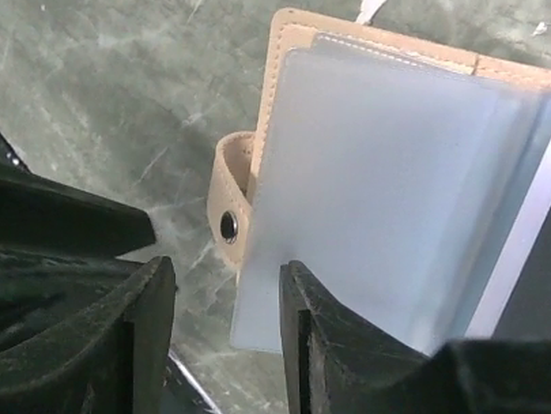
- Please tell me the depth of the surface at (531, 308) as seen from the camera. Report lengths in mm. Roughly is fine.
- 137 mm
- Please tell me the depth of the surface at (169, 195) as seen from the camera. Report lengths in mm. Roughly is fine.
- 216 mm
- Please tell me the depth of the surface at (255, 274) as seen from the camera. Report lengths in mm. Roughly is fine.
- 166 mm
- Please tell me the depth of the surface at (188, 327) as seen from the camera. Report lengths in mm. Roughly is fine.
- 234 mm
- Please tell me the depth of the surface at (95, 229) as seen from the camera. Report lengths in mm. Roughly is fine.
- 166 mm
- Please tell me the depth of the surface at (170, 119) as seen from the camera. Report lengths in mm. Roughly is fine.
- 203 mm
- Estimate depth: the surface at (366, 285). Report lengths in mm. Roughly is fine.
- 159 mm
